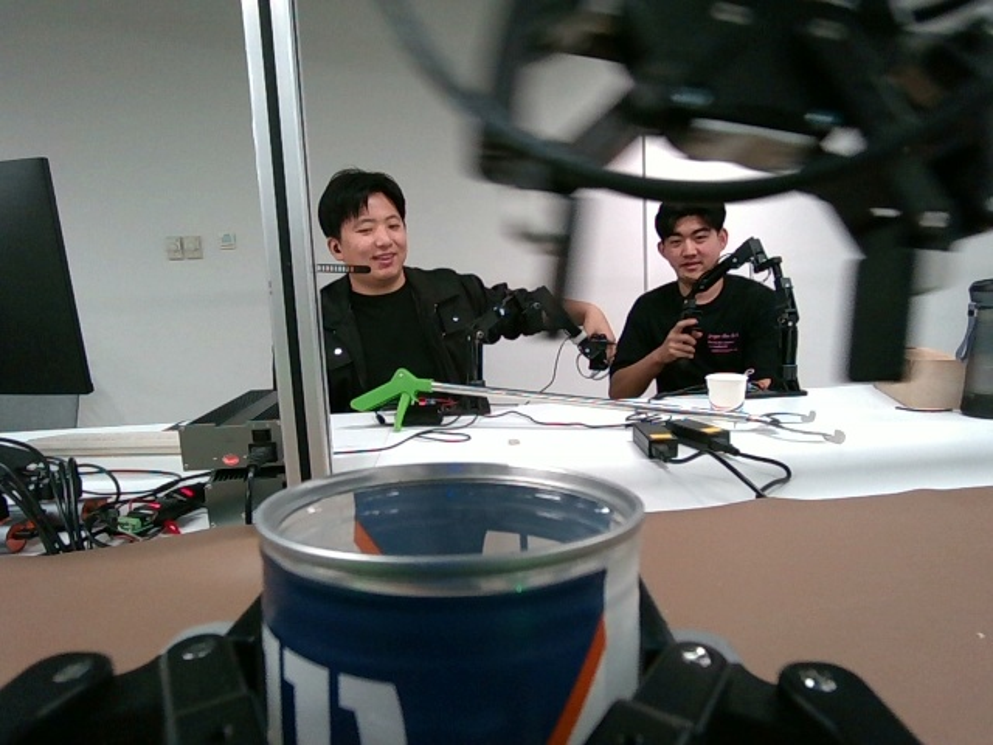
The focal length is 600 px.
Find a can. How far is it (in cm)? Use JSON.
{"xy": [450, 601], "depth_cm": 8.8}
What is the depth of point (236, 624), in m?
0.12
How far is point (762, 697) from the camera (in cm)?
10.6
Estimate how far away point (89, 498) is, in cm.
74.6
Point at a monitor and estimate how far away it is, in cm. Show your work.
Pixel: (42, 356)
Endpoints: (46, 160), (46, 393)
Size in pixels = 393 − 160 = 233 px
Real size ≈ 31.6 cm
Distance = focal length × real size / size in pixels = 600 × 31.6 / 233 = 81.4 cm
